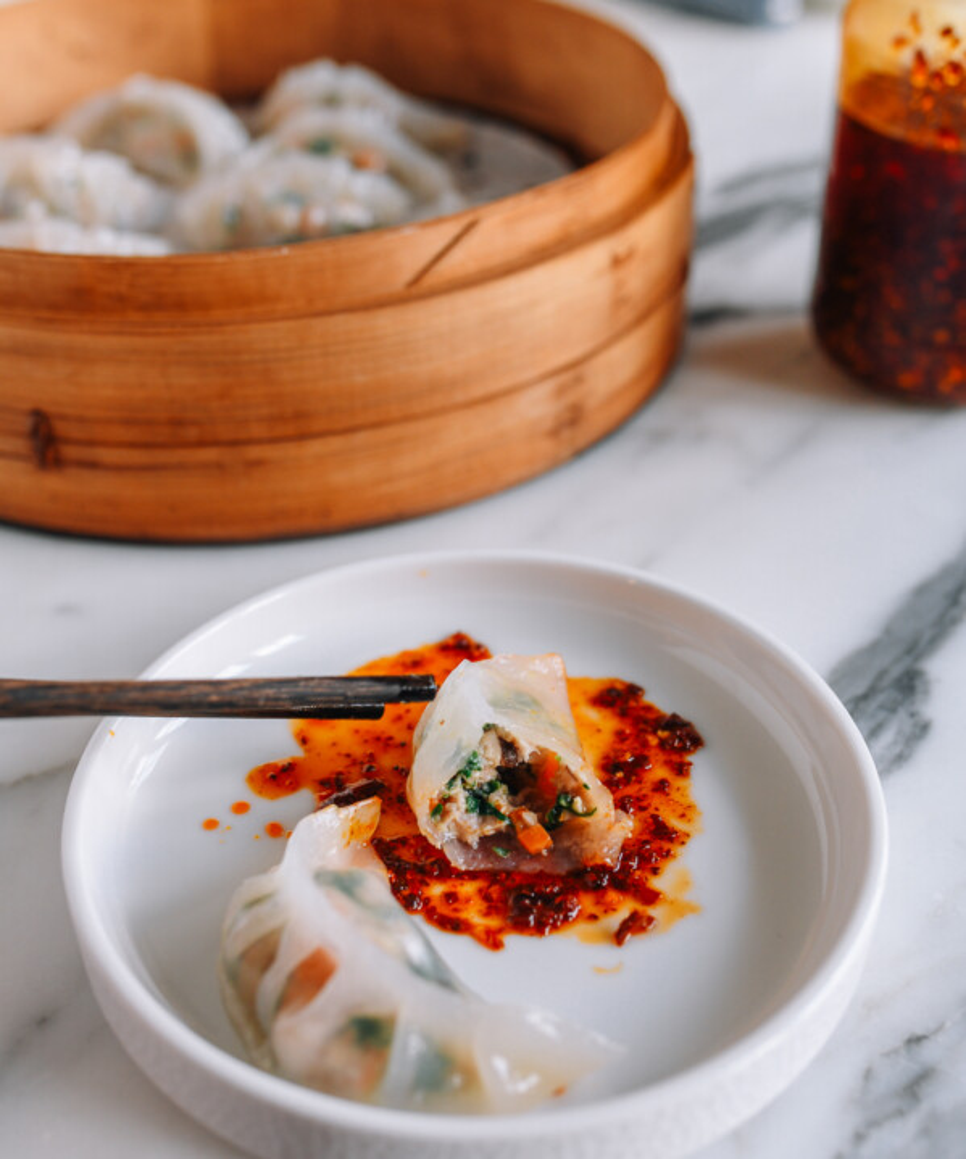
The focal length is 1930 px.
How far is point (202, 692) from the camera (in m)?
0.42
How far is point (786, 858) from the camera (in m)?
0.43
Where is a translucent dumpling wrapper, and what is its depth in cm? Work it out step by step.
Pixel: (374, 990)
Edge pixels: (236, 893), (542, 1100)
Span in the image = √((542 − 236)² + (1100 − 893)²) = 369 px
Physical span ≈ 7.3 cm
Depth = focal length × physical span / span in the image = 1930 × 7.3 / 369 = 38.2 cm
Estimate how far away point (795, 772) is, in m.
0.45
